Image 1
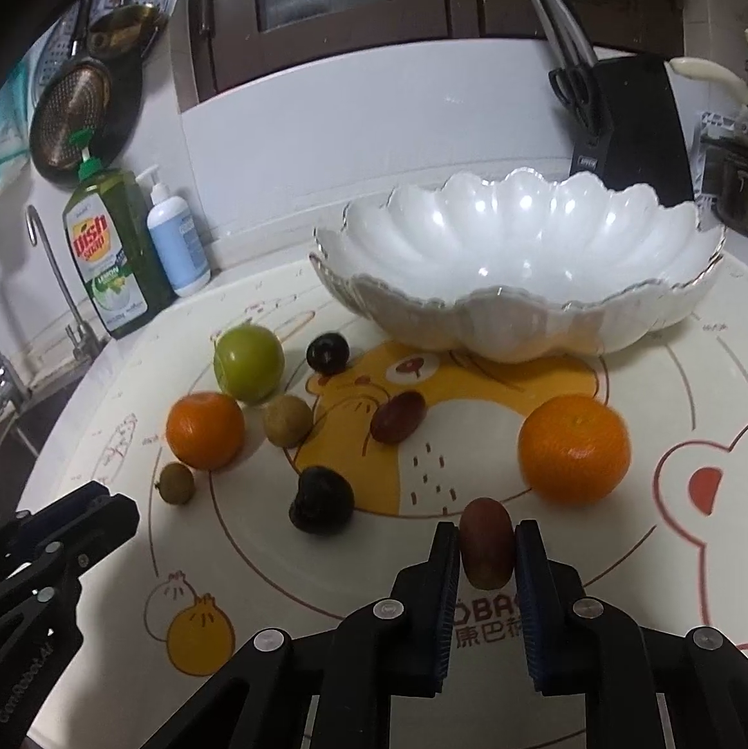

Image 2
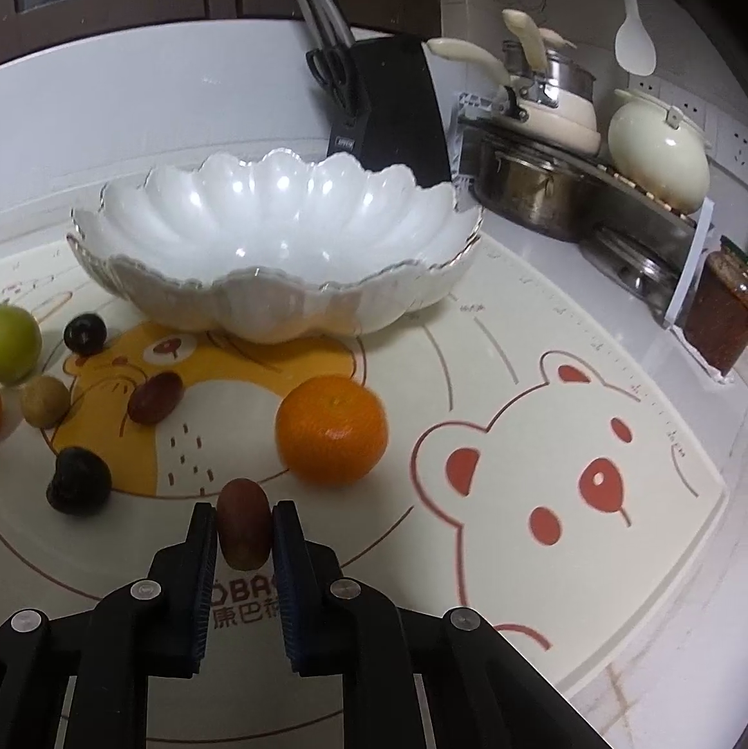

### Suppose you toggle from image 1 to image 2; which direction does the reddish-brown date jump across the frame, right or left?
Left

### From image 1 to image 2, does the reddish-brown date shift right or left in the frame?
Left

